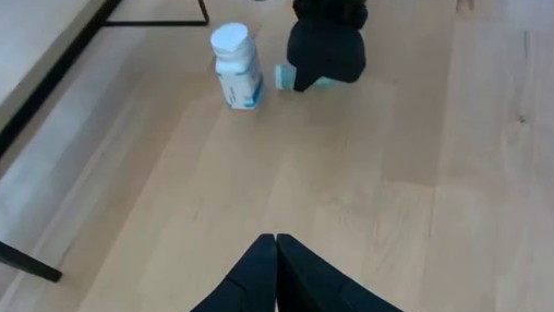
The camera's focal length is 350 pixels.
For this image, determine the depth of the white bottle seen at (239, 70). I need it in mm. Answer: 362mm
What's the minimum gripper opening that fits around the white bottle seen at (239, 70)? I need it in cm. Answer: 4.6cm
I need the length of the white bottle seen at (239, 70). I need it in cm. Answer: 9.2cm
